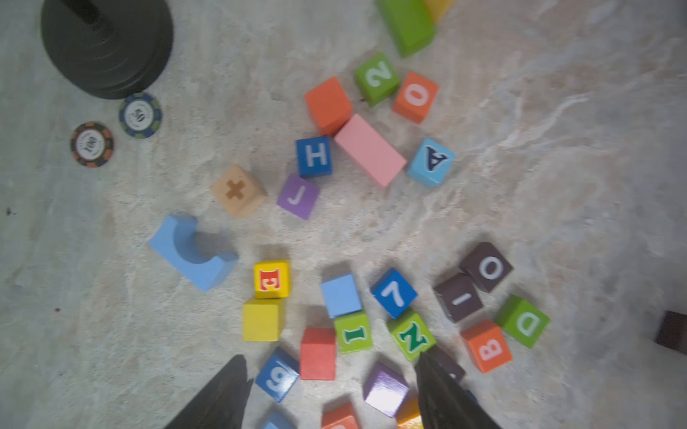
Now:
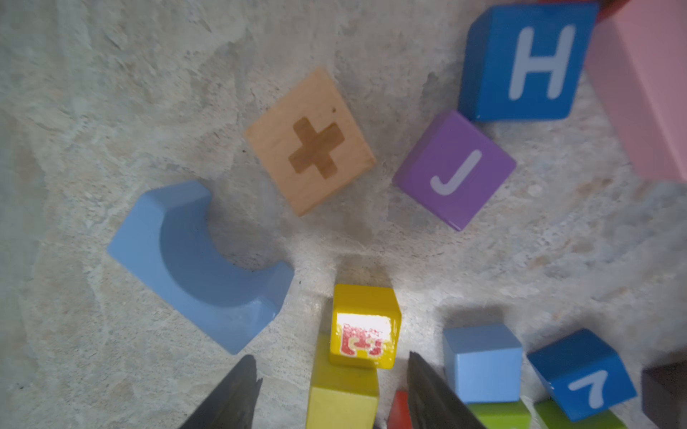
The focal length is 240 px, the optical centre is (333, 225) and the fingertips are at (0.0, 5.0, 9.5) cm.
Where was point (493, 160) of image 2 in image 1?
[310, 188]
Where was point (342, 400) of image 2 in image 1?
[258, 308]
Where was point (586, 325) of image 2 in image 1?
[392, 265]
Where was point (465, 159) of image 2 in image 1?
[299, 189]
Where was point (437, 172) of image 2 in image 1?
[290, 195]
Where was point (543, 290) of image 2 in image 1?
[364, 248]
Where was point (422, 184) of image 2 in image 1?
[285, 201]
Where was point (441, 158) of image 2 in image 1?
[290, 190]
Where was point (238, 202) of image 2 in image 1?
[210, 225]
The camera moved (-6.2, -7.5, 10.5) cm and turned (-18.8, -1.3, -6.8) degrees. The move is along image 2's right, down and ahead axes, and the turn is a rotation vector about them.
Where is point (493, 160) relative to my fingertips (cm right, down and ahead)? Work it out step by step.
Match in image 1: (310, 188)
Lens distortion: small
Corrected for the turn = (310, 188) rotated by (18.8, 1.3, 6.8) degrees = (323, 98)
Shift in x = 323 - 493 = -170 px
Pixels from centre = 323 - 333 = -10 px
Depth = (focal length * move right - pixels from centre * move ahead) / shift = (240 * (-6.2) - (-10) * 10.5) / (-170) = (-1488 - (-105)) / (-170) = -1383 / (-170) = 8.1 cm
Right of the camera = (x - centre x) * depth / focal length = (493 - 333) * 8.1 / 240 = 5.4 cm
Down from the camera = (y - centre y) * depth / focal length = (160 - 225) * 8.1 / 240 = -2.2 cm
Offset = (right, down, depth) - fingertips = (5.4, -2.2, 8.1) - (0.0, 5.0, 9.5) = (5.4, -7.2, -1.4) cm
Would closing now pinch that exact spot? no
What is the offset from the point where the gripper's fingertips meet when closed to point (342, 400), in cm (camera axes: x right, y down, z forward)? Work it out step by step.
Match in image 1: (258, 308)
Lens distortion: small
Corrected for the turn = (258, 308) rotated by (18.8, 1.3, 6.8) degrees = (263, 218)
Shift in y = 218 - 400 = -182 px
Pixels from centre = 218 - 225 = -7 px
Depth = (focal length * move down - pixels from centre * move ahead) / shift = (240 * (-7.5) - (-7) * 10.5) / (-182) = (-1800 - (-73.5)) / (-182) = -1726.5 / (-182) = 9.5 cm
Right of the camera ≈ 0.4 cm
Down from the camera ≈ 6.5 cm
Offset = (right, down, depth) - fingertips = (0.4, 6.5, 9.5) - (0.0, 5.0, 9.5) = (0.4, 1.5, 0.0) cm
Would closing now pinch that exact spot? maybe
